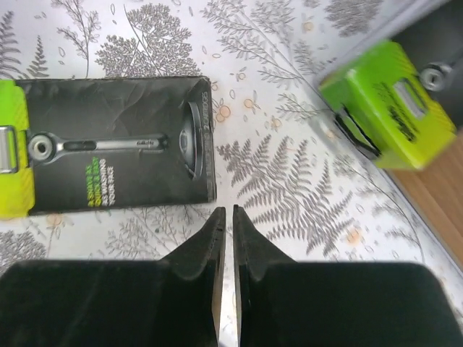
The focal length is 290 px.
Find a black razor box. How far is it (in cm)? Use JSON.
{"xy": [114, 144], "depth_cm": 20.8}
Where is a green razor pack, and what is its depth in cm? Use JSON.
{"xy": [396, 104], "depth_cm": 22.0}
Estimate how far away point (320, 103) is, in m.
0.28
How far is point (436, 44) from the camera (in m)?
0.22
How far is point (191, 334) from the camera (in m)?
0.07
